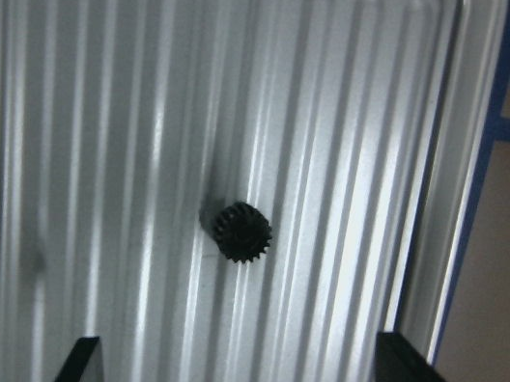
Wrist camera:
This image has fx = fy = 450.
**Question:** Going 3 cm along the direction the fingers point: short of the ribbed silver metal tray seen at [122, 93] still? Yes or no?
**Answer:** no

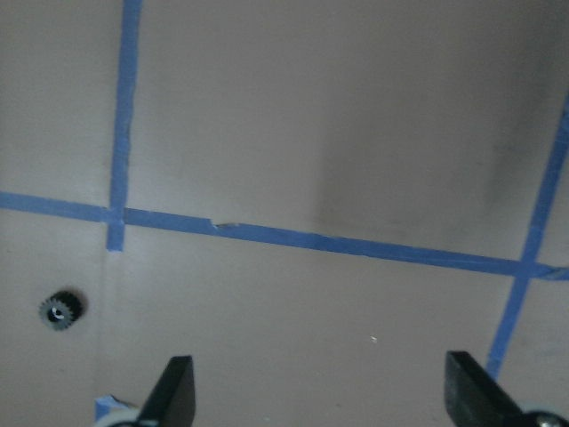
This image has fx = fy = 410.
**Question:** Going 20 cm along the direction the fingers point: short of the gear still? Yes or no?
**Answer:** no

